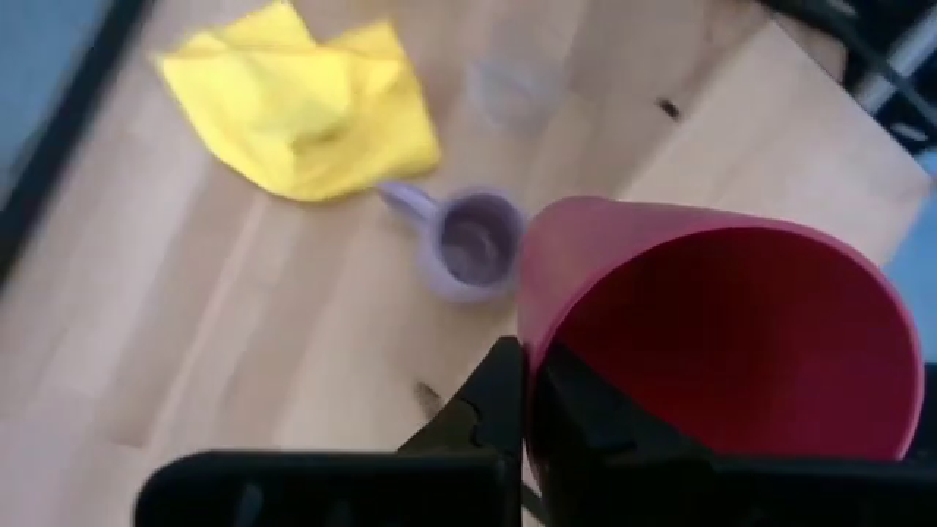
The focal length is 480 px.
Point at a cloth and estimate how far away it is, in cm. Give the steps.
Location: (308, 114)
Edges: (201, 136), (411, 66)
Span in pixels = √((411 - 201)² + (136 - 66)²) = 221 px
Actual span ≈ 19.8 cm
Distance from the camera = focal length × actual span / span in pixels = 480 × 19.8 / 221 = 43.0 cm
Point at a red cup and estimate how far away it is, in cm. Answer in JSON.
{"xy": [734, 316], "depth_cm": 13.8}
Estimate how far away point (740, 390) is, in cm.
13.4
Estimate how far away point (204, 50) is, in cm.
42.0
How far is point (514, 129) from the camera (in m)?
0.482
